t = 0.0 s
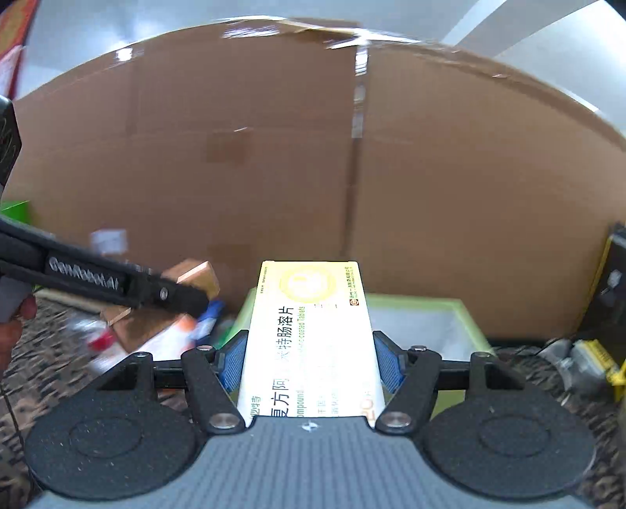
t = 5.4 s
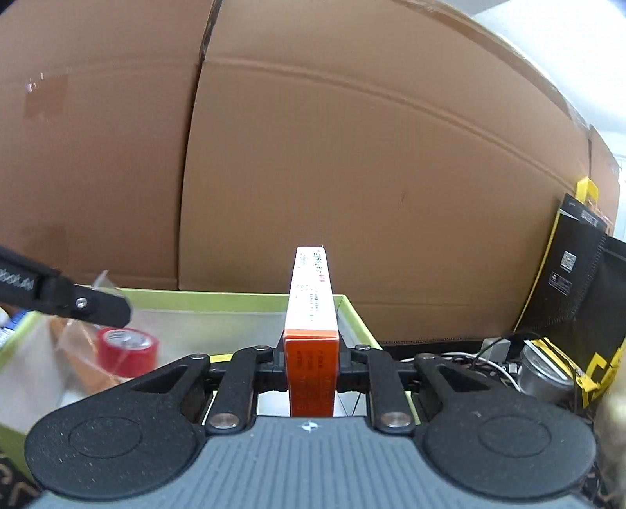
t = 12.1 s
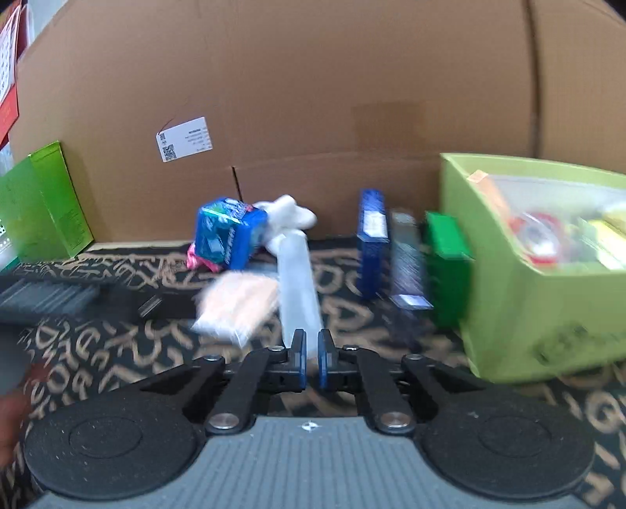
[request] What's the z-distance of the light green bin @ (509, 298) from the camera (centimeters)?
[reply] about 11.0 centimetres
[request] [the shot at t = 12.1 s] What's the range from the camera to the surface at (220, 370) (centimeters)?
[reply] about 8.5 centimetres
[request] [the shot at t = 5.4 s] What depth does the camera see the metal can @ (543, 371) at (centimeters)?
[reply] about 25.3 centimetres
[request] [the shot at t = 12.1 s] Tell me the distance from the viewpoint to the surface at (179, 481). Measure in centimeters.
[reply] about 3.6 centimetres
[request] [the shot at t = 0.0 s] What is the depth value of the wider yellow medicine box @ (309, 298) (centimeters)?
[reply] about 12.2 centimetres
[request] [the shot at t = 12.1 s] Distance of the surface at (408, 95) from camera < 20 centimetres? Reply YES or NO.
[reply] NO
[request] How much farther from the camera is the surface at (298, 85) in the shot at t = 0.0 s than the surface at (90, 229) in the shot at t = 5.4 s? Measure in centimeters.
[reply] 10.3 centimetres
